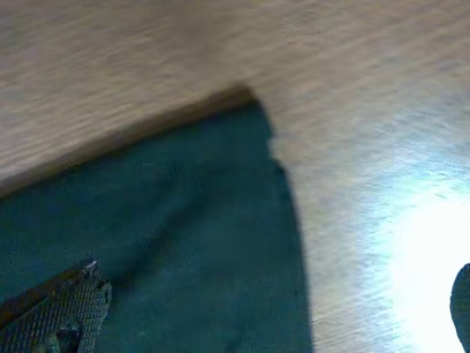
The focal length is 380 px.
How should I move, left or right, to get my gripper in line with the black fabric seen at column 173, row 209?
left
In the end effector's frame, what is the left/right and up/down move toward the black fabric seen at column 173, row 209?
2.1 inches to the left, 1.4 inches down
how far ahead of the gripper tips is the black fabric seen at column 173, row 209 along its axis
3.3 inches
